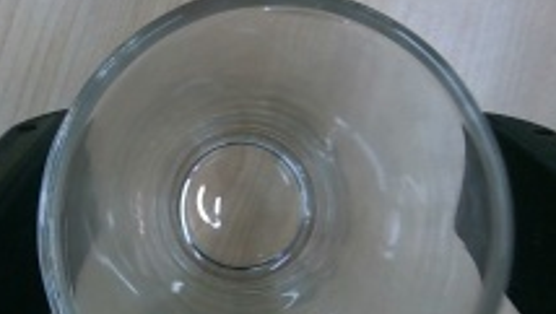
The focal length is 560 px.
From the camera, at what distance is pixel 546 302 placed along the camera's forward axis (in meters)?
0.087

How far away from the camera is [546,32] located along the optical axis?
0.197 metres

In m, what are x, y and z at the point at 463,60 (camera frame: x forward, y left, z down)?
(0.193, -0.061, -0.032)

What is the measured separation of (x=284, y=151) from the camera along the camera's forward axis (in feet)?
0.585

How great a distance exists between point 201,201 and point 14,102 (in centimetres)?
7.0

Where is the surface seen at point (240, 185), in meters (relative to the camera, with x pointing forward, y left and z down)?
(0.180, 0.012, 0.009)

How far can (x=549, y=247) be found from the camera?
8.5cm

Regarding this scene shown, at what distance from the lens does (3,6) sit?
0.586 feet

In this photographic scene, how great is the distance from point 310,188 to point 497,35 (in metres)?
0.083

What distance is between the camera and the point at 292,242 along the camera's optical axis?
0.181 meters

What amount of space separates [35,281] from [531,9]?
18.1 cm

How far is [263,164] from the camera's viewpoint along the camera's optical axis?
181 mm

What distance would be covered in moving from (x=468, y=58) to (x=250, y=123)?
0.258 feet

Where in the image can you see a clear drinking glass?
[271, 208]

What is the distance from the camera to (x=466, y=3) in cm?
19.5
